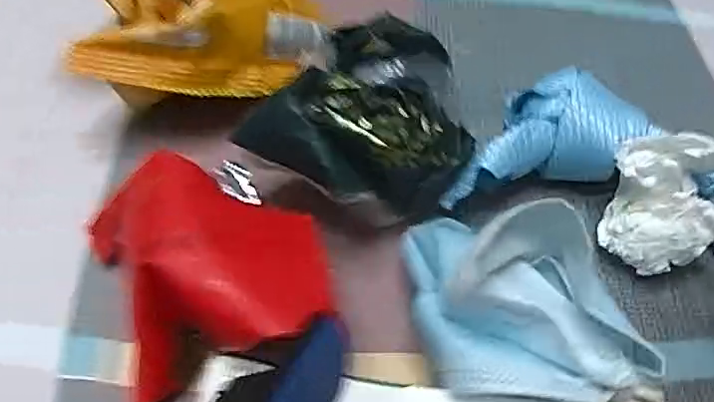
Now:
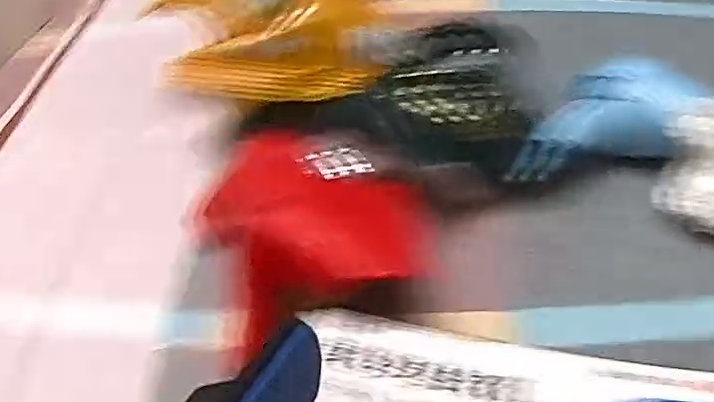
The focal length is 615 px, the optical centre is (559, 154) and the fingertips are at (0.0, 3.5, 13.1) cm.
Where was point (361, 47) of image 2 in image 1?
[277, 37]
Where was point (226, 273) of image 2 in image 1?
[128, 296]
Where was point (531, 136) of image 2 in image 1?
[455, 161]
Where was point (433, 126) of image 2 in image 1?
[353, 147]
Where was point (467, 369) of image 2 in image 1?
out of view
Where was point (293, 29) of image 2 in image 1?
[206, 15]
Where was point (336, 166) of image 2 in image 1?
[249, 191]
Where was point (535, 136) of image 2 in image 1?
[460, 160]
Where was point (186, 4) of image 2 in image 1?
out of view
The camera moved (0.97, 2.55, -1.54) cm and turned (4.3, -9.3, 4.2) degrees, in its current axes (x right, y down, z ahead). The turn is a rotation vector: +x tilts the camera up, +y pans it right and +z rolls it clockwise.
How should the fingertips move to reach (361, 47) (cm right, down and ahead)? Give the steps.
Match in image 1: (277, 37)
Lens distortion: large, but it has little effect on this depth
With the camera's turn undone = (277, 37) rotated by (-4.3, 9.3, -4.2) degrees = (387, 106)
Disparity in y = 106 - 47 = 59 px
Pixels from centre = 106 - 154 = -48 px
Depth = (focal length × move down - pixels from centre × move ahead) / disparity = (615 × 2.55 - (-48) × (-1.54)) / 59 = (1568.25 - 73.92) / 59 = 1494.33 / 59 = 25.3 cm
Right of the camera ≈ -8.6 cm
Down from the camera ≈ -4.6 cm
Offset = (right, down, depth) - fingertips = (-8.6, -4.6, 25.3) - (0.0, 3.5, 13.1) = (-8.6, -8.1, 12.2) cm
Would the fingertips close on that exact spot? no
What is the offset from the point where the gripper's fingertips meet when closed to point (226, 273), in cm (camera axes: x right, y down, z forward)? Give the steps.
Match in image 1: (128, 296)
Lens distortion: too large to triangulate
Depth by eye ≈ 19.8 cm
Right of the camera ≈ -12.1 cm
Down from the camera ≈ 4.4 cm
Offset = (right, down, depth) - fingertips = (-12.1, 4.4, 19.8) - (0.0, 3.5, 13.1) = (-12.1, 0.9, 6.7) cm
Would the fingertips close on that exact spot? no
